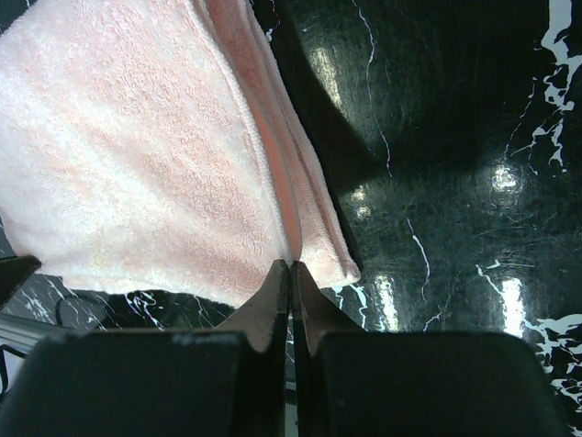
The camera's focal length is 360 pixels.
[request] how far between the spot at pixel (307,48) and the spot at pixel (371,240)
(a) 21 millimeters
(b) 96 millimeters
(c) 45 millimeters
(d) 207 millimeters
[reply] b
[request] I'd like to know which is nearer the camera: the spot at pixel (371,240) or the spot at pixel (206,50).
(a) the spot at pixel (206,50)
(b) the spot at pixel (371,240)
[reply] a
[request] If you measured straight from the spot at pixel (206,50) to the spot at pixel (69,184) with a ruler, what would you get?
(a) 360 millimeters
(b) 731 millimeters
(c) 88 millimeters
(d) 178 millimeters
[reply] d
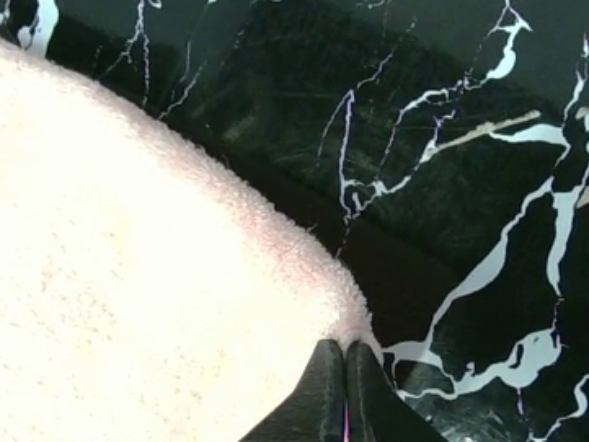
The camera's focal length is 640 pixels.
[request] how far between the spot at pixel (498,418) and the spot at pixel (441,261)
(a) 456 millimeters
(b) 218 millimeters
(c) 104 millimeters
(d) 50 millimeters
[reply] d
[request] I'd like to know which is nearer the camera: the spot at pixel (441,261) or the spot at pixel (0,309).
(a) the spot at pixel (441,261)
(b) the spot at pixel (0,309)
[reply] a
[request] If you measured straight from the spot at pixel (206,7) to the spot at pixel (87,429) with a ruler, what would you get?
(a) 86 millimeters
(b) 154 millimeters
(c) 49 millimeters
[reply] b
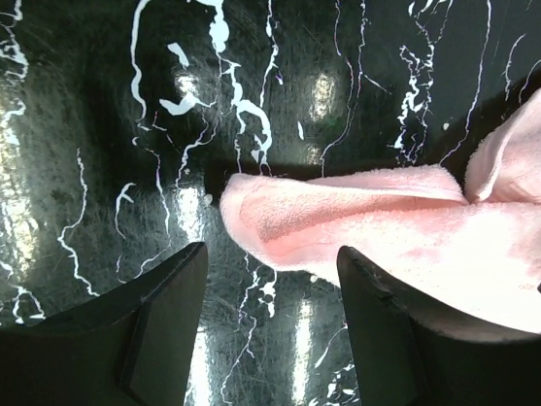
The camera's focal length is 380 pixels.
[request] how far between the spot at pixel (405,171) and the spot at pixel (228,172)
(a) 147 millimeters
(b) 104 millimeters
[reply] b
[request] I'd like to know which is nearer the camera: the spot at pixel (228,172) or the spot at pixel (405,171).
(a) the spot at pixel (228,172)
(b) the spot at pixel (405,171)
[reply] a
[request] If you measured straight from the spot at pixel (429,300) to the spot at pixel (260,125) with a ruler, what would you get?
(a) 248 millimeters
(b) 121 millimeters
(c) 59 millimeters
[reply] b
